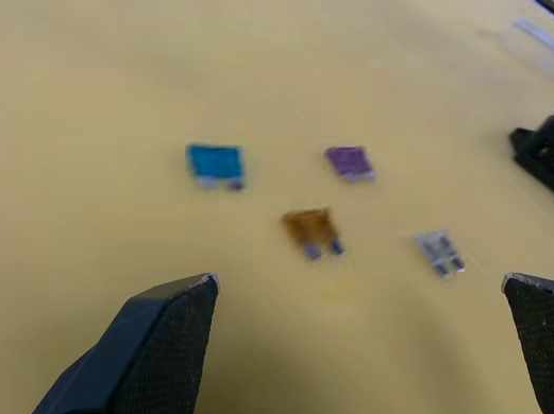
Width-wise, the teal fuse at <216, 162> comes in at two centimetres.
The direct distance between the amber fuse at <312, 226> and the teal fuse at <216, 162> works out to four centimetres.
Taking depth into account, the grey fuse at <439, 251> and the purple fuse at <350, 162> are six centimetres apart.
